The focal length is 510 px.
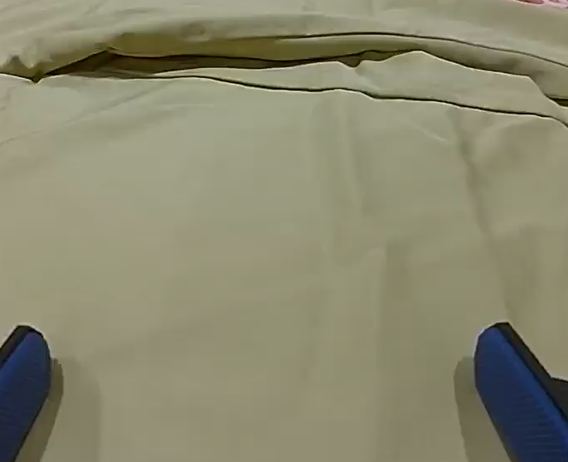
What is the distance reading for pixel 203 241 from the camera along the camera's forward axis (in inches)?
5.80

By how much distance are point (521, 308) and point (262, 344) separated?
0.068 m

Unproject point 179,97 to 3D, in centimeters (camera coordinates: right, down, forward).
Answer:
(-4.5, -5.7, 21.0)

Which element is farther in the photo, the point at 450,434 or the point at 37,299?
the point at 37,299

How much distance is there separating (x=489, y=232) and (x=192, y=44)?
0.162 metres

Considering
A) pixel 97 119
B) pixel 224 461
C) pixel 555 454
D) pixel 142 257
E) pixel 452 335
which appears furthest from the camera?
pixel 97 119

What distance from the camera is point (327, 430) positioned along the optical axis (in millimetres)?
102

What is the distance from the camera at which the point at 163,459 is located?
0.314 ft

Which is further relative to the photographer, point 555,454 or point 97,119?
point 97,119

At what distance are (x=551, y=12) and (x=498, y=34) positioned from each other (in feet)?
0.265

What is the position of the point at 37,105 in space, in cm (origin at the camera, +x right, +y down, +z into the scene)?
(-11.1, -5.5, 20.5)

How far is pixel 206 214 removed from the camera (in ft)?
0.513

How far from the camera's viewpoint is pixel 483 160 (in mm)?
174

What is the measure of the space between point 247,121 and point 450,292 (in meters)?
0.105

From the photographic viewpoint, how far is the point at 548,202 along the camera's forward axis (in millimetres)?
157

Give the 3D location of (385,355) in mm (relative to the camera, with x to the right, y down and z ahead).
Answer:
(24, 30, 118)

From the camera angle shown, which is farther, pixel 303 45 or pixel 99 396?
pixel 303 45

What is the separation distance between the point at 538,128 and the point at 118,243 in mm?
168

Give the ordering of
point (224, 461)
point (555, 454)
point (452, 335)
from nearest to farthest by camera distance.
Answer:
point (555, 454)
point (224, 461)
point (452, 335)

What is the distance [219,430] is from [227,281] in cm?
4.4

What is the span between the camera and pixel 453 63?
0.229 metres

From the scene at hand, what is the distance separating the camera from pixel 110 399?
105 mm

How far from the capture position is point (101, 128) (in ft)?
0.617
